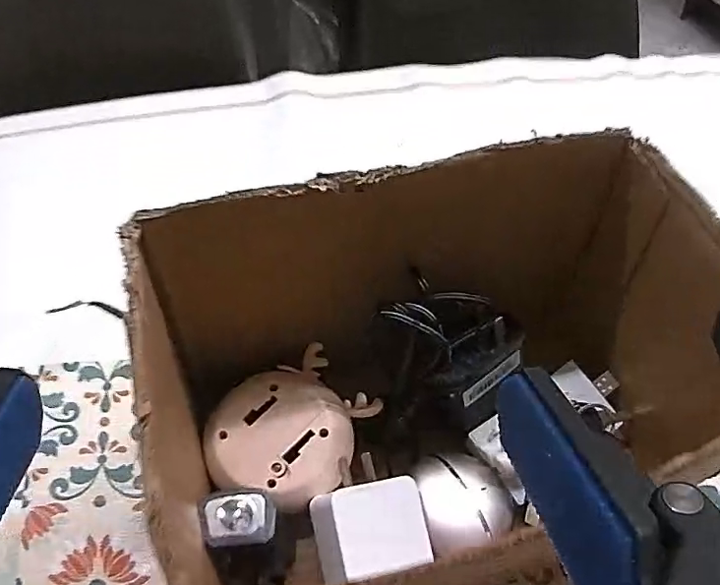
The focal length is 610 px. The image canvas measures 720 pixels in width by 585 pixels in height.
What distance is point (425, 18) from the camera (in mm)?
683

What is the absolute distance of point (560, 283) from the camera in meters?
0.33

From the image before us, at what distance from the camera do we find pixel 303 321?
0.29 metres

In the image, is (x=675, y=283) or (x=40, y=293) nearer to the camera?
(x=675, y=283)

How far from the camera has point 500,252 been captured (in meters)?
0.29

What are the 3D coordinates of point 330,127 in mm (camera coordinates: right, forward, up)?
(-24, 497, 139)

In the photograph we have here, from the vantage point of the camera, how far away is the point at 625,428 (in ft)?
1.02

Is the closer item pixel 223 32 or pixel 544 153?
pixel 544 153

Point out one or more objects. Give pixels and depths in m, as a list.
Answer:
- small cube charger [372, 529]: 0.234 m
- round toy [276, 429]: 0.271 m
- cardboard box [434, 265]: 0.284 m
- patterned cloth [99, 581]: 0.261 m

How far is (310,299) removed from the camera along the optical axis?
0.28 meters

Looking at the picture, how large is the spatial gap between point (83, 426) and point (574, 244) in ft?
0.95

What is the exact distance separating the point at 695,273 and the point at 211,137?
38.8 cm

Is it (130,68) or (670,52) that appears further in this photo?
(670,52)

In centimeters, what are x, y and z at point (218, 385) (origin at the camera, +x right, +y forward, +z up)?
(-7.2, 30.6, -4.9)

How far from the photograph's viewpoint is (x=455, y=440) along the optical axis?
29.6 cm

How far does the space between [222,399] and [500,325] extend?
137 millimetres

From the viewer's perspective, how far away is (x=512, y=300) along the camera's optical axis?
13.01 inches

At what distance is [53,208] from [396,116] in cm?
29.9
